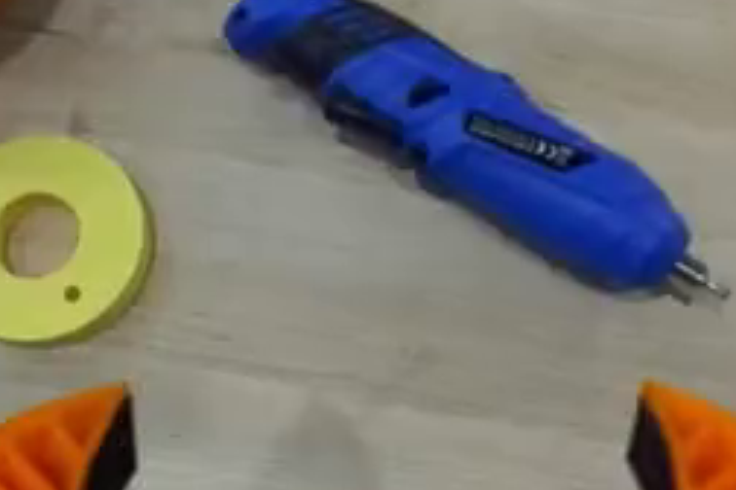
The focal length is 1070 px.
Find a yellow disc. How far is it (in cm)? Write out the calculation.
Pixel: (51, 307)
Opposite edges: (39, 138), (39, 342)
Size in the image = 342 - 138 = 204 px
True size: about 8.7 cm
Depth = focal length * true size / size in the image = 1070 * 8.7 / 204 = 45.6 cm
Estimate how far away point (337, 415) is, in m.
0.429
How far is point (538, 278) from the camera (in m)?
0.438
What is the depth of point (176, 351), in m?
0.438
